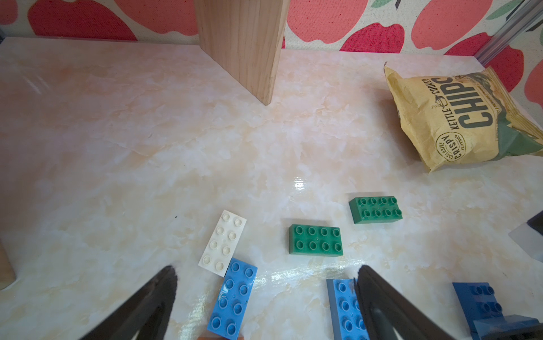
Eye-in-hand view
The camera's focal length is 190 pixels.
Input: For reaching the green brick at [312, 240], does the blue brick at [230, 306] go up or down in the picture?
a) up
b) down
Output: a
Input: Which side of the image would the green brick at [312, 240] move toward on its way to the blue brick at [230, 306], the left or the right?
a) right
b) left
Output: b
